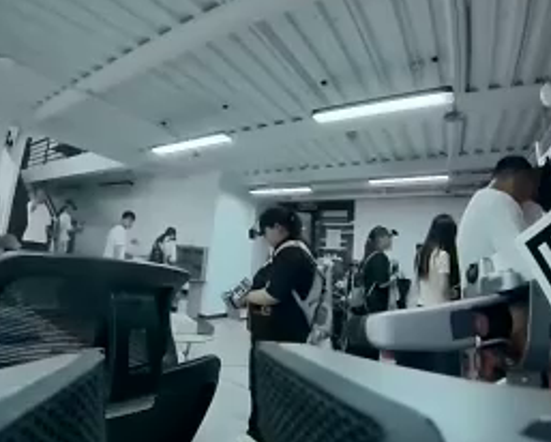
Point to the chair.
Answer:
[97, 327]

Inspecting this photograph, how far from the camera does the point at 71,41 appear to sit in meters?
2.167

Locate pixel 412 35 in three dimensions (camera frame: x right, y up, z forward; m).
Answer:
(1.119, 1.357, 2.280)

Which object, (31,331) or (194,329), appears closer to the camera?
(31,331)

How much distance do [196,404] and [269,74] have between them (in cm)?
285.8

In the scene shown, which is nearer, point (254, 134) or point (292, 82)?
point (292, 82)

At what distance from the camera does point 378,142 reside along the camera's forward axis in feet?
14.324

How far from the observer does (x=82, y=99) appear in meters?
2.868

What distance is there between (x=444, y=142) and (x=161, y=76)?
369.5 cm

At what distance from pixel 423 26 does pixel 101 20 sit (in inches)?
97.13

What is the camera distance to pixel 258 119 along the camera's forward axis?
12.421ft

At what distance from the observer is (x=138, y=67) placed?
240.0cm

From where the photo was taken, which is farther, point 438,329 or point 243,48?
point 243,48

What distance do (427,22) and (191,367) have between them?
2650 mm

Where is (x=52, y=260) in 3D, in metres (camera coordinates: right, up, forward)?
(-0.215, -0.046, 0.268)

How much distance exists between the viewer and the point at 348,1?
194.7cm

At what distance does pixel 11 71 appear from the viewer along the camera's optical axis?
8.107 ft

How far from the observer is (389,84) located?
2.983 metres
